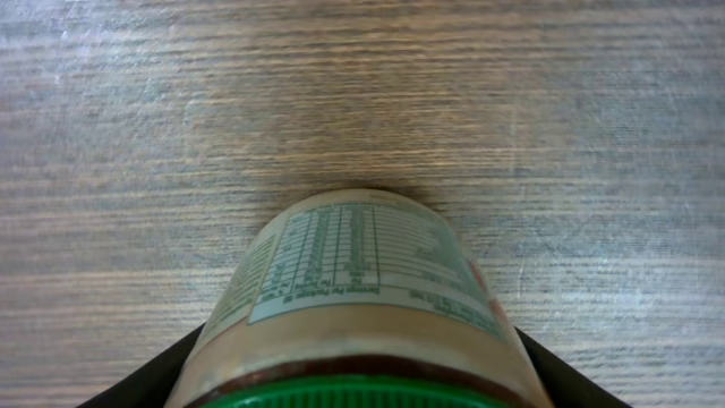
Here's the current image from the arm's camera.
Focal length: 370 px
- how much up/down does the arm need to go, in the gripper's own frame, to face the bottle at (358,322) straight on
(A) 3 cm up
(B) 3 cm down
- A
